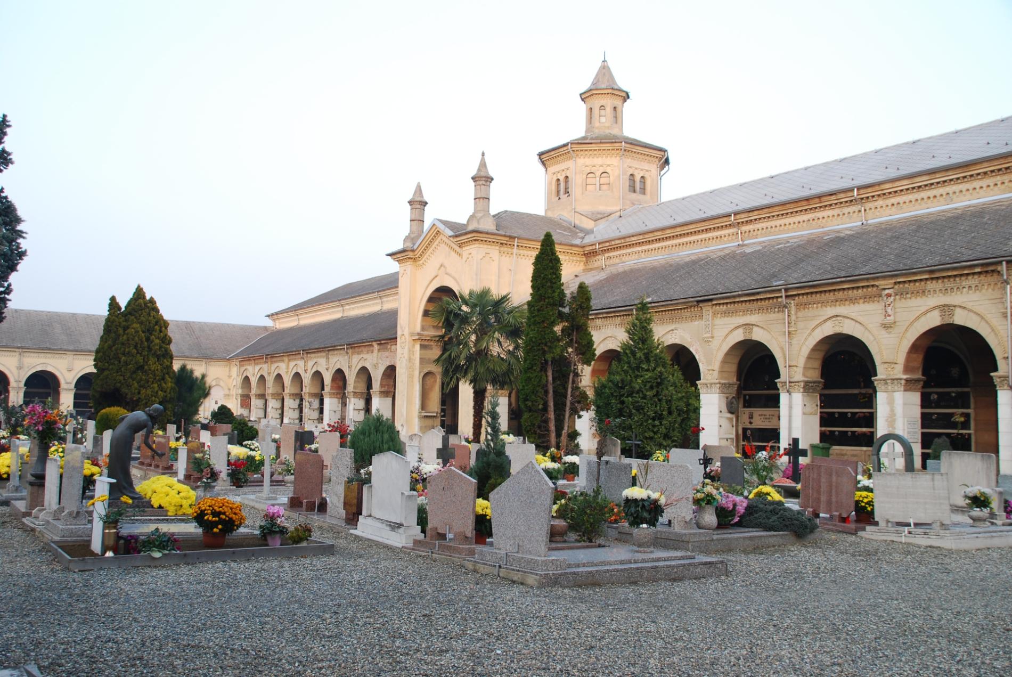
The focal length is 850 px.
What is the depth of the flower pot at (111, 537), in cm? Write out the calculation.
Endpoints: (110, 523), (110, 555)
Physical span ≈ 36.5 cm
Span in pixels = 555 - 523 = 32 px
Distance = focal length * physical span / span in pixels = 850 * 36.5 / 32 = 969.5 cm
